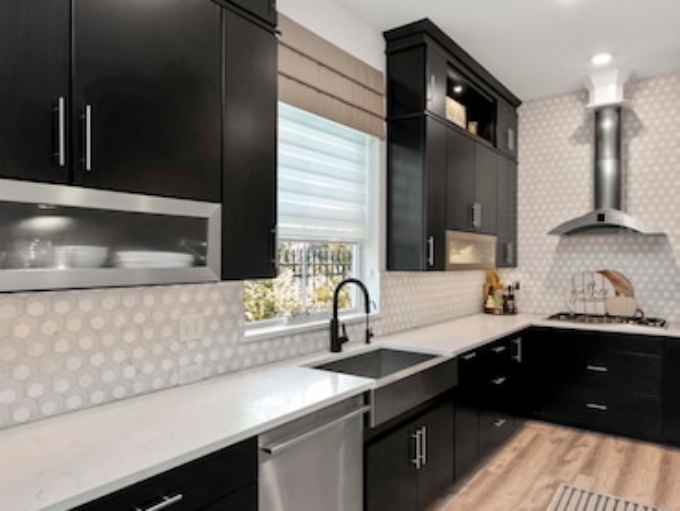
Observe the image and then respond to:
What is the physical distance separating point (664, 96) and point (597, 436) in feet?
9.26

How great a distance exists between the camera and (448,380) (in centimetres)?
276

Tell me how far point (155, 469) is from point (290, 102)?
5.87 feet

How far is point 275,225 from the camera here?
2.03 meters

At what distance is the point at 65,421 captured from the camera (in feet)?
5.46

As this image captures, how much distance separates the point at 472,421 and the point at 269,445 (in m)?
1.80

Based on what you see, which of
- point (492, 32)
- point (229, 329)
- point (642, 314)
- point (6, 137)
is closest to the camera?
point (6, 137)

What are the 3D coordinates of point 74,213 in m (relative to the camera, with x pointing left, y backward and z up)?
(0.72, -1.40, 0.12)

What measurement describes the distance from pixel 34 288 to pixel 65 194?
253 mm

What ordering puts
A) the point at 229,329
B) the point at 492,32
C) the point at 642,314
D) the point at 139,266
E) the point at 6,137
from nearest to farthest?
1. the point at 6,137
2. the point at 139,266
3. the point at 229,329
4. the point at 492,32
5. the point at 642,314

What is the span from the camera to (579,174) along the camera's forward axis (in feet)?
14.4

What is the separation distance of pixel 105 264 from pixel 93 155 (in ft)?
1.01

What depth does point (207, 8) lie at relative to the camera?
5.68ft

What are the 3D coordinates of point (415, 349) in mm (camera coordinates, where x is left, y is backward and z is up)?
(-446, -2860, -543)

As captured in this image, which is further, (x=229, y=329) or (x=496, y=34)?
(x=496, y=34)

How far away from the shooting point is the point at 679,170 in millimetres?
3913

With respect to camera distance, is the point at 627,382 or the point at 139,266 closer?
the point at 139,266

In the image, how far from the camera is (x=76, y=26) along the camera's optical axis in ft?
4.51

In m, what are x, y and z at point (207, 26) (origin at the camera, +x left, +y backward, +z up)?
(0.45, -1.73, 0.79)

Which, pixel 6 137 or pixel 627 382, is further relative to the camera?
pixel 627 382

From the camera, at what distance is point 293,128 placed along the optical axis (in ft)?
8.98

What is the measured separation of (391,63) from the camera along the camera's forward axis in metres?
3.27

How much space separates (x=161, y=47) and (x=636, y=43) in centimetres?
326
